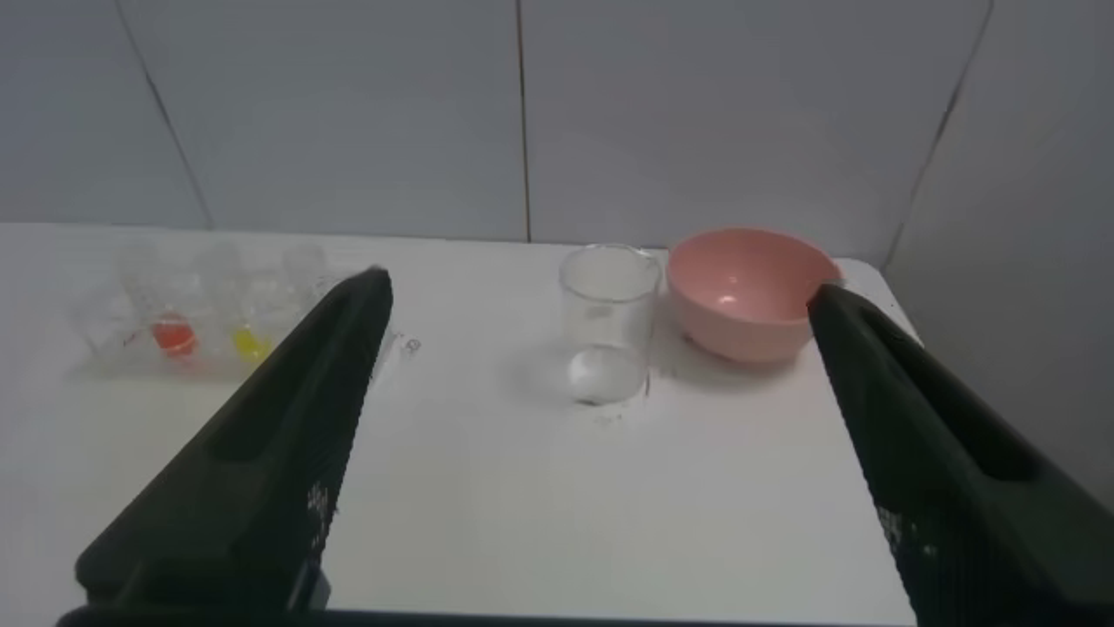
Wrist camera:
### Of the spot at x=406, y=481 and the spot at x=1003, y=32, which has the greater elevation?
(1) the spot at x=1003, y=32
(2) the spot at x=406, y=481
(1) the spot at x=1003, y=32

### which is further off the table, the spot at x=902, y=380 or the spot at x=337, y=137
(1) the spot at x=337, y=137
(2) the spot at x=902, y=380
(2) the spot at x=902, y=380

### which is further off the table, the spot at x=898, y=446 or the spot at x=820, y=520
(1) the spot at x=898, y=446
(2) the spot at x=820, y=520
(1) the spot at x=898, y=446

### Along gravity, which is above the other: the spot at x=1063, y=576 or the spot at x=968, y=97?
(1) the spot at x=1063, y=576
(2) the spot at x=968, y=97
(1) the spot at x=1063, y=576

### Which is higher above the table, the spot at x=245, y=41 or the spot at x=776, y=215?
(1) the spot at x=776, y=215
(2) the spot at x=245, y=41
(2) the spot at x=245, y=41

